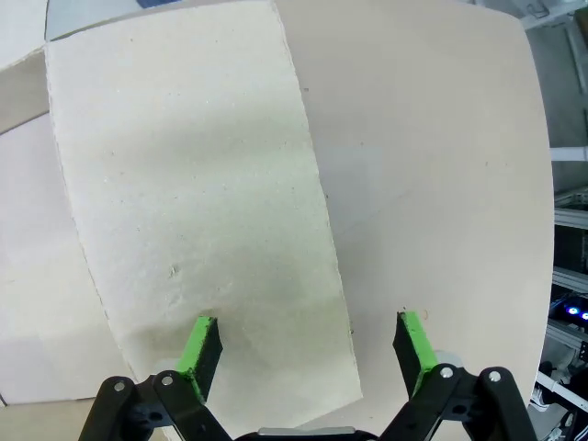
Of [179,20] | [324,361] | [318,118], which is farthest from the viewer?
[318,118]

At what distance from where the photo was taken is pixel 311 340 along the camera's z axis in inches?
6.82

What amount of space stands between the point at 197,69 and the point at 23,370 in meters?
0.31

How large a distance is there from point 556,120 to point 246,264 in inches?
79.29

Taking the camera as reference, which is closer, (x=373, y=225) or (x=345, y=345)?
(x=345, y=345)

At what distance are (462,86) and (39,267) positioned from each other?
0.41 m

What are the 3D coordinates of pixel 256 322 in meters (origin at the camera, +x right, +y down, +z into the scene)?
(-0.019, 0.047, 0.161)

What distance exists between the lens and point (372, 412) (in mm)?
304

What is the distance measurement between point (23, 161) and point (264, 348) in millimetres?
238

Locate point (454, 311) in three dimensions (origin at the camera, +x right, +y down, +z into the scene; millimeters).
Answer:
(164, 86, 306)

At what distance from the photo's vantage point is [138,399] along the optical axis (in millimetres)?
94

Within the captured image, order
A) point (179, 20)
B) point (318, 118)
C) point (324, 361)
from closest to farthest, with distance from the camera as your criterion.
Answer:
point (179, 20)
point (324, 361)
point (318, 118)

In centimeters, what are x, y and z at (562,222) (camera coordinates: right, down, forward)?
(105.2, -1.9, 99.9)

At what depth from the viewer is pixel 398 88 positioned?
0.26m

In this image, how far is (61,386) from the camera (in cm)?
22.9

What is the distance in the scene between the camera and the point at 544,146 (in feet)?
1.01

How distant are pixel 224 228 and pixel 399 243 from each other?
179mm

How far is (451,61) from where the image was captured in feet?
0.88

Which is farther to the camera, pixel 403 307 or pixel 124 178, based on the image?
pixel 403 307

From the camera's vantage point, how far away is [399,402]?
30.9 centimetres

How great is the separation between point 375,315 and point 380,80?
0.21m

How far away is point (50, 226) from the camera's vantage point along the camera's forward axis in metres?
0.21

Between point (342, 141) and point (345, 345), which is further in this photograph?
point (342, 141)
